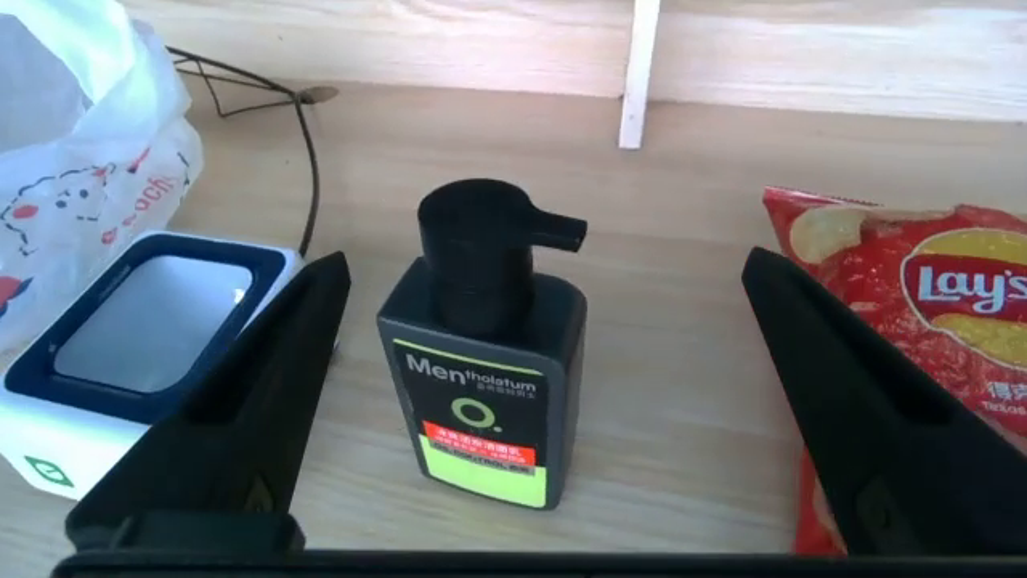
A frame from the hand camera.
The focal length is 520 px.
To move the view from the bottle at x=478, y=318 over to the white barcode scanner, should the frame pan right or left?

left

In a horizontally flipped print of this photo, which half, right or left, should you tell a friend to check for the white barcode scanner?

right

